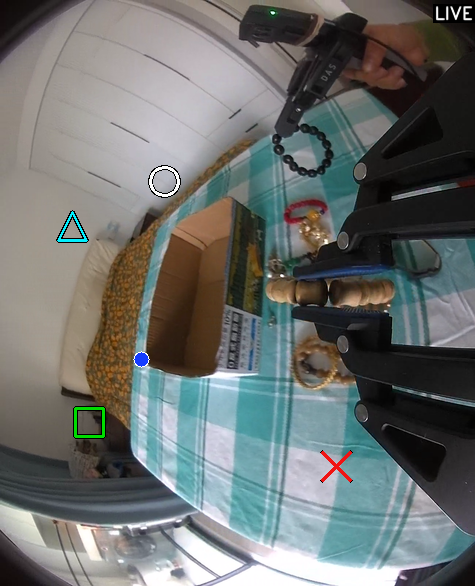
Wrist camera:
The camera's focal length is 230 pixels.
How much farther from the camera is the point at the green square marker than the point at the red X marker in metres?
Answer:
1.52
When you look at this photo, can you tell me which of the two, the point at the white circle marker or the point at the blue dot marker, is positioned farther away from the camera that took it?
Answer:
point at the white circle marker
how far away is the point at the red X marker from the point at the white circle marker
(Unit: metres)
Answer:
2.75
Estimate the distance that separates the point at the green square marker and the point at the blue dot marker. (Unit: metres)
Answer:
2.05
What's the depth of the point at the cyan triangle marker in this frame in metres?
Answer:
2.05
